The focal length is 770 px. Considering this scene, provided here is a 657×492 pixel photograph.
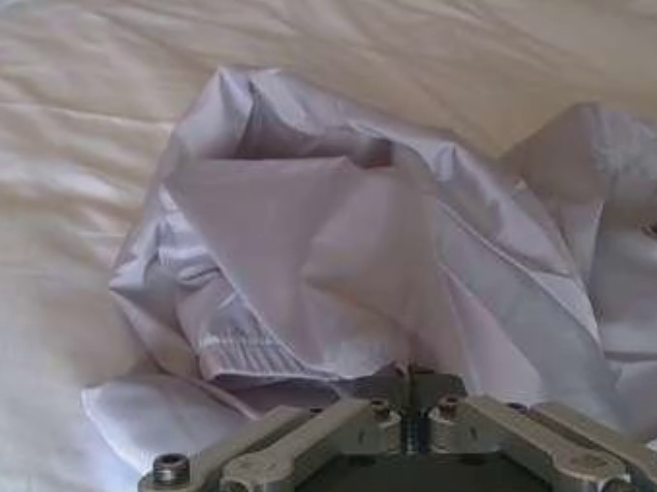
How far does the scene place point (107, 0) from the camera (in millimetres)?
645

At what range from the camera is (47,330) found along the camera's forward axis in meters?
0.340

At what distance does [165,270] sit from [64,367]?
0.215 feet

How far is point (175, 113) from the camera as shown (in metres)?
0.518

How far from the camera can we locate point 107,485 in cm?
28.6

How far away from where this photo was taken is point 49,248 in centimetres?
38.2

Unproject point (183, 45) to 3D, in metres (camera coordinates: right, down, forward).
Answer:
(-0.117, -0.162, 0.615)

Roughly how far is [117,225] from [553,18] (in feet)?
2.373

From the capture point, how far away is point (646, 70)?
877 millimetres

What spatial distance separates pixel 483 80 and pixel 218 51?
0.260m

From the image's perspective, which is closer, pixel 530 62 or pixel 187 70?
pixel 187 70

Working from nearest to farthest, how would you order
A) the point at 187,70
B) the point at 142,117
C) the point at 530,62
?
the point at 142,117, the point at 187,70, the point at 530,62

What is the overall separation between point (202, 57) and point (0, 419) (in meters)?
0.379

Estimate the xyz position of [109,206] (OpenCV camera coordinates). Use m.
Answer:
(-0.120, -0.022, 0.425)

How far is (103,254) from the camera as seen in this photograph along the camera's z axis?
15.46 inches

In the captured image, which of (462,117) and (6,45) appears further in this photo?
(462,117)

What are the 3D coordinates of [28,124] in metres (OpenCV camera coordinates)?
(-0.182, -0.074, 0.468)

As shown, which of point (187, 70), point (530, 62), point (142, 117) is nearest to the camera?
point (142, 117)

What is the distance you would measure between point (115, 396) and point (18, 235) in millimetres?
133

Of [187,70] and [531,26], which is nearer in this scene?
[187,70]

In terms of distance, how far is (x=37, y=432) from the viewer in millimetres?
297

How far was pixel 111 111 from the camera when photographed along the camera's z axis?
50.3 centimetres

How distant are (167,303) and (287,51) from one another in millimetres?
359
